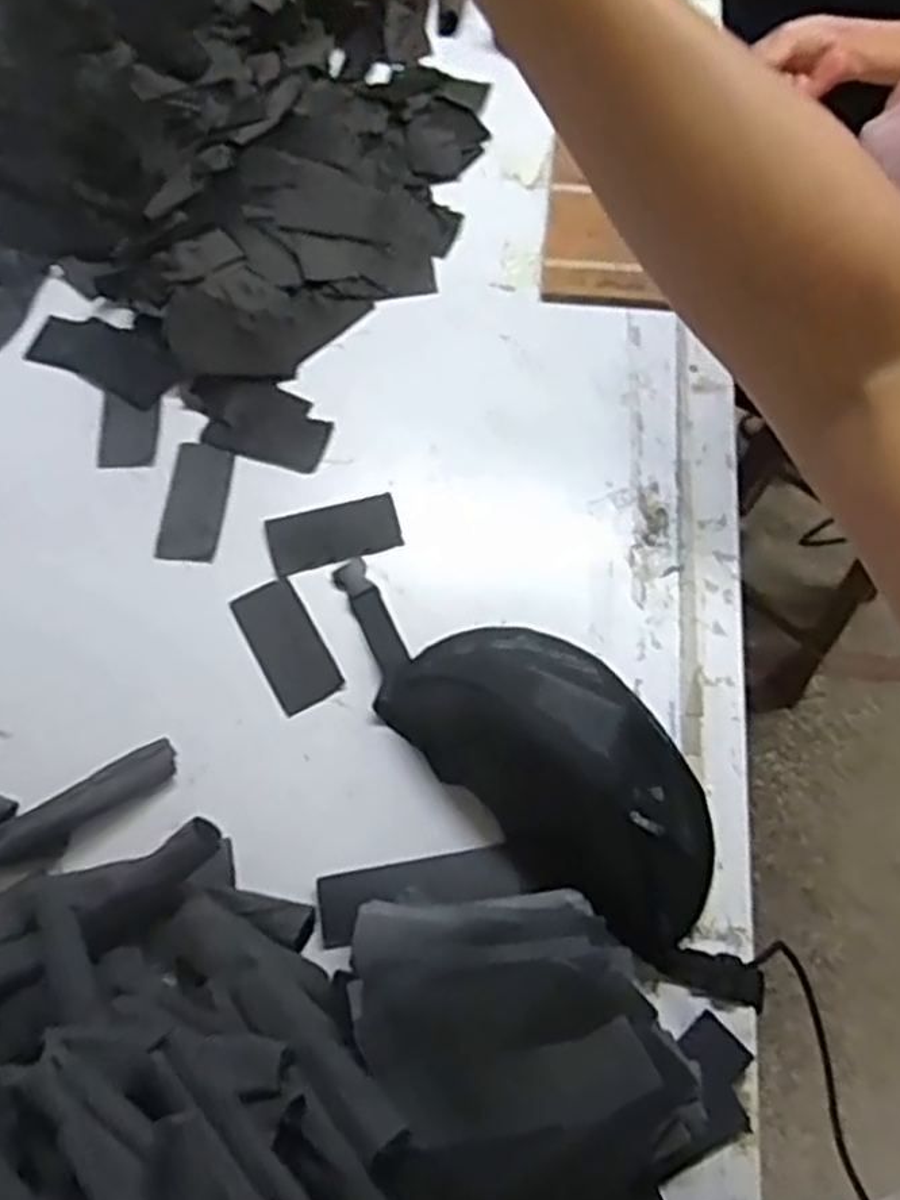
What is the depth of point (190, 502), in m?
0.874
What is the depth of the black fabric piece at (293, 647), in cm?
82.3
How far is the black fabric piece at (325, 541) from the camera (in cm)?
86.5
